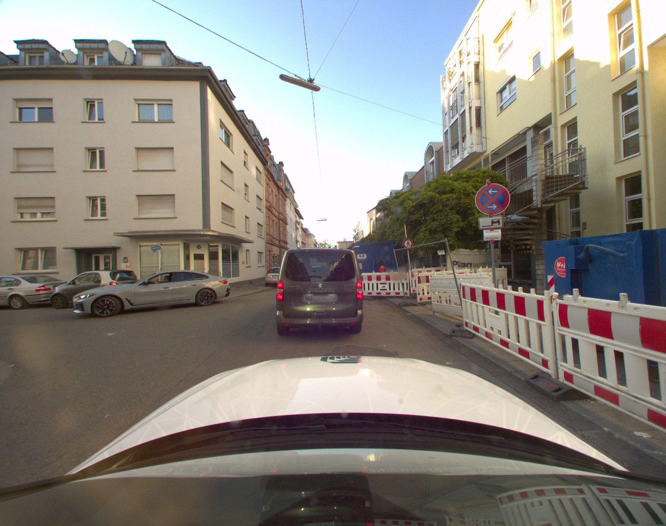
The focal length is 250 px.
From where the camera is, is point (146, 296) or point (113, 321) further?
point (146, 296)

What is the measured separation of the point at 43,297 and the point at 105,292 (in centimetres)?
580

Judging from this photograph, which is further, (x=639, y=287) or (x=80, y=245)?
(x=80, y=245)

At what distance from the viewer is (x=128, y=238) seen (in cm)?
1414

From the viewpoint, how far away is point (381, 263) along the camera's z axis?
488 inches

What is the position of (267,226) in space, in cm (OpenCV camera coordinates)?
(-770, -379, 2730)

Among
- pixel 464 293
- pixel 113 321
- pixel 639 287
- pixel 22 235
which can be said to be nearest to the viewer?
pixel 639 287

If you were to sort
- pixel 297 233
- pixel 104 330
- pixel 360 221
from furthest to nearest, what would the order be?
pixel 360 221 > pixel 297 233 > pixel 104 330

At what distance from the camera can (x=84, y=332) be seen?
6385mm

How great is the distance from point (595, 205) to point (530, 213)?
3.22 meters

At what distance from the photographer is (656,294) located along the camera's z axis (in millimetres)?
2881

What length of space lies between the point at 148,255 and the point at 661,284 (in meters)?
18.5

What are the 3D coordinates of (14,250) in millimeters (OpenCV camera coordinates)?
(-18001, -615, 13878)

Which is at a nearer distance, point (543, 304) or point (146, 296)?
point (543, 304)

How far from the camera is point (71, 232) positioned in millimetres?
14022

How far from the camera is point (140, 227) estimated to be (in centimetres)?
1420

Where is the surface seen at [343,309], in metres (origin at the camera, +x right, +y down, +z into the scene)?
(0.13, 0.95, 5.07)

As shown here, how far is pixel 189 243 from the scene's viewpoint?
1510 centimetres

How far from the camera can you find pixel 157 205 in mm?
14401

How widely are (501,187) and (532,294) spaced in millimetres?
2526

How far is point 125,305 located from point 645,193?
16.9 metres

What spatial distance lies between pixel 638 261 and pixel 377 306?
6.67 meters

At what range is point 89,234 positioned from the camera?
14061 mm
